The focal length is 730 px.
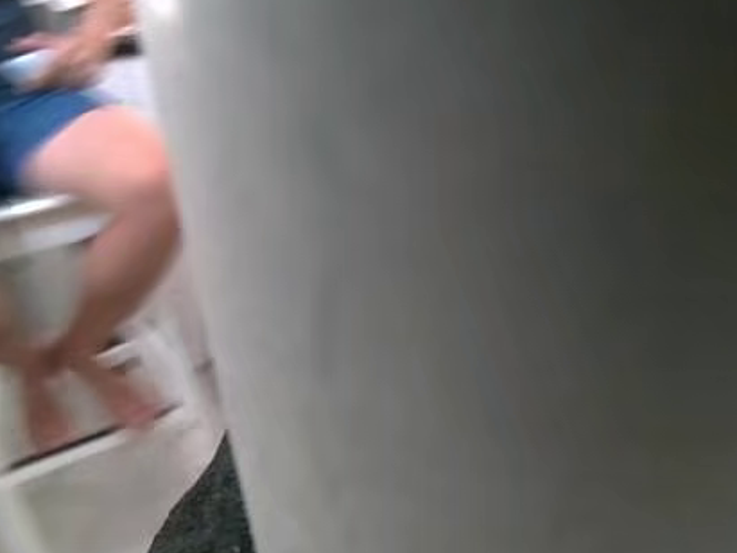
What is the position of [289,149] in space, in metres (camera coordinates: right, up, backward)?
(-0.005, 0.009, -0.051)

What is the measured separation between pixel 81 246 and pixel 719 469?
0.985m

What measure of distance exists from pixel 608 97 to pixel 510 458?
2.6 cm

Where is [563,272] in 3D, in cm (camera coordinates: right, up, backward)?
(1.3, 0.0, -4.7)

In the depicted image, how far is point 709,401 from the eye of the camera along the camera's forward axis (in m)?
0.048

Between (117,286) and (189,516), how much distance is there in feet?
3.010

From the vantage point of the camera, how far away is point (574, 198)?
0.148 feet

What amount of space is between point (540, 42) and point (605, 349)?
20 mm

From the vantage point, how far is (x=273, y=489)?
2.56 inches

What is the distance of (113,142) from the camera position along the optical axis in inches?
36.72

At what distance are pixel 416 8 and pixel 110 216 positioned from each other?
938mm

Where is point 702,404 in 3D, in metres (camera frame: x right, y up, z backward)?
(0.023, -0.009, -0.048)

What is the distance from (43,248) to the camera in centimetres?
94.3

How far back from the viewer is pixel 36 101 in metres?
0.980

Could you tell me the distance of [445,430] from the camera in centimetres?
5.3

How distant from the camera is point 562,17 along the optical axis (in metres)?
0.043

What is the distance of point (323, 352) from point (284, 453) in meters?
0.013

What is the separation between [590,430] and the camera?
5.0cm
